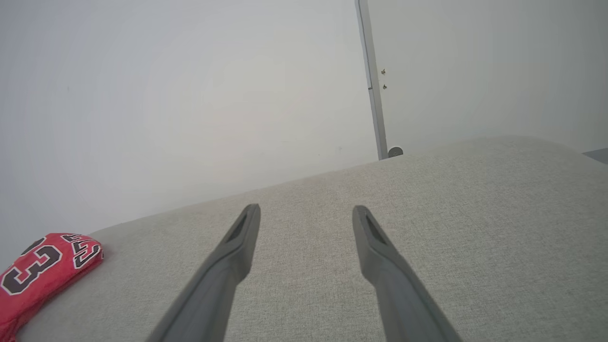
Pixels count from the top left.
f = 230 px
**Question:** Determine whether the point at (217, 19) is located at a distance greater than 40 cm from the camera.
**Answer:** Yes

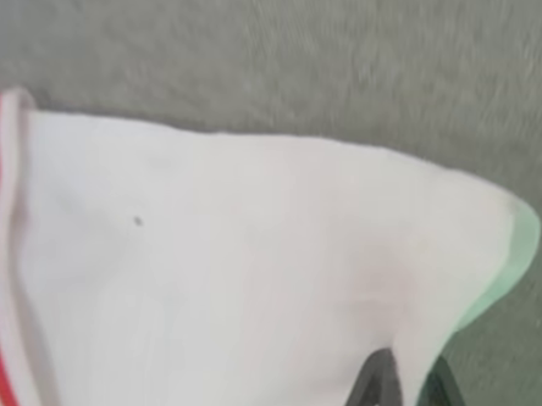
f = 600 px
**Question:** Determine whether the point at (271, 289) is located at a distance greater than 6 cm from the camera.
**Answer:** Yes

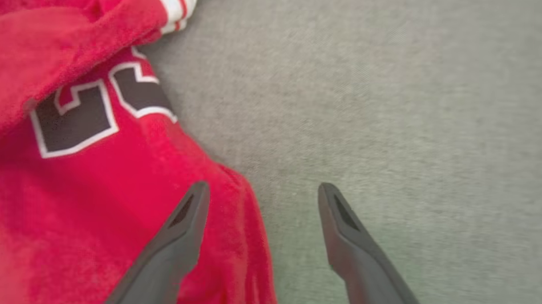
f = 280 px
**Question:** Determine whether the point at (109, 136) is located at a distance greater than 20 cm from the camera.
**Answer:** No

